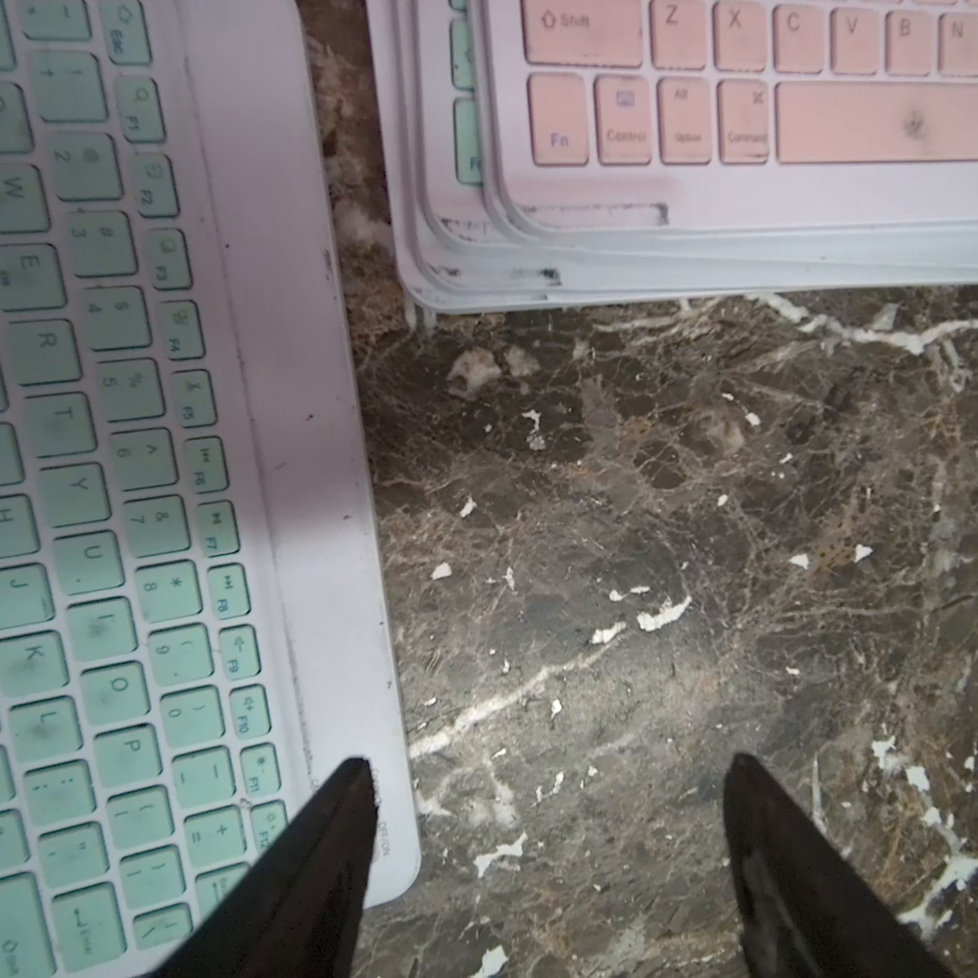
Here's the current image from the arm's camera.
To point the jaws dead-on at the mint-green keypad located at column 0, row 524, how much should they move horizontally and vertically in the end effector's frame (centimeters)?
In its own frame, the gripper should go toward the mint-green keypad located at column 0, row 524 by 13.8 cm left and 1.5 cm up.

How much reach is still needed along the approach axis to get level with the mint-green keypad located at column 0, row 524 (centimeters)?
The mint-green keypad located at column 0, row 524 lies ahead of the gripper tips, along the gripper axis, by 5.6 cm.

